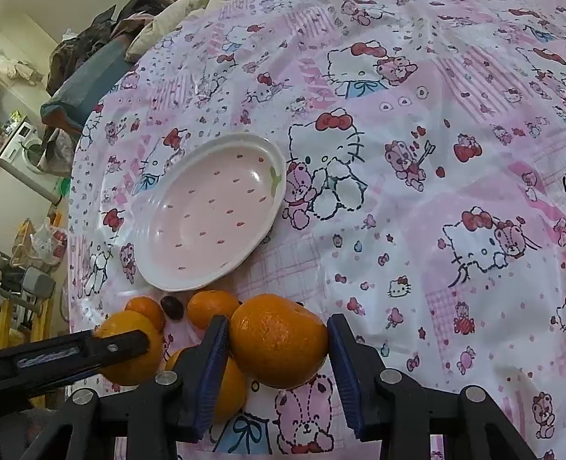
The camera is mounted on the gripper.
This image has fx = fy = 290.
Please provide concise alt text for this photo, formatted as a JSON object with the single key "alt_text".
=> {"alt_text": "A black robotic gripper at a round orange fruit, with other fruit and a shallow round dish nearby on a cartoon-print cloth."}
From the camera, how far is the pink cartoon-print cloth @ x=456, y=171?
=> I'd say 21.6 cm.
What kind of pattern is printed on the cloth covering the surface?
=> Cartoon characters with bows
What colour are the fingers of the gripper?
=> The fingers of the gripper are black.
